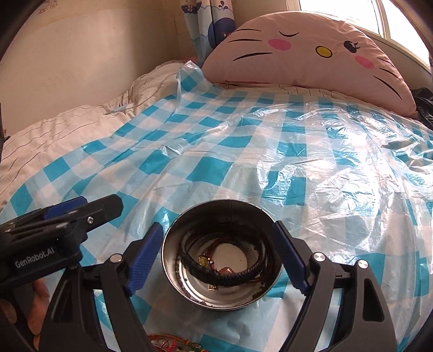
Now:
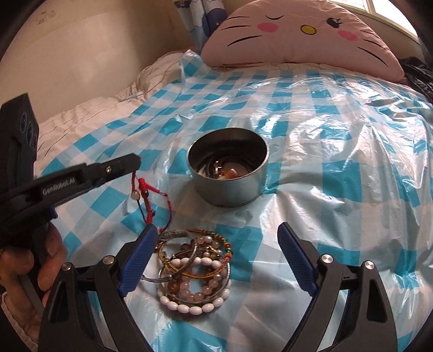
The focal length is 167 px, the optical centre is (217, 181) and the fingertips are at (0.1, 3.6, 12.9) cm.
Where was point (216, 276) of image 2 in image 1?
out of view
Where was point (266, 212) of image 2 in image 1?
[267, 326]
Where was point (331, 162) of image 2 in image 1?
[356, 255]
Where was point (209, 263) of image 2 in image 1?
out of view
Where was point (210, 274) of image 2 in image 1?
out of view
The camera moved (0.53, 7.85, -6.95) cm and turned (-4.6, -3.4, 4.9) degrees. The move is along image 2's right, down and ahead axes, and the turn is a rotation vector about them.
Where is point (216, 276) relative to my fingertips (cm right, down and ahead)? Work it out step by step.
Match in image 1: out of view, so can't triangulate
Depth by eye ≈ 12.6 cm
Right of the camera ≈ -0.1 cm
Down from the camera ≈ 8.1 cm
From the fingertips = (right, down, depth) - fingertips = (-0.1, 8.1, 12.6) - (0.1, 3.6, 12.9) = (-0.2, 4.5, -0.3) cm
Is that point where the fingertips would close? no
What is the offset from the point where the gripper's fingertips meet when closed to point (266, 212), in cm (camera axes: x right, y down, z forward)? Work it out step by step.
Match in image 1: (267, 326)
Lens distortion: too large to triangulate
Depth by eye ≈ 17.5 cm
Right of the camera ≈ 5.4 cm
Down from the camera ≈ 3.3 cm
From the fingertips = (right, down, depth) - fingertips = (5.4, 3.3, 17.5) - (0.1, 3.6, 12.9) = (5.3, -0.3, 4.6) cm
Is that point where the fingertips would close? no
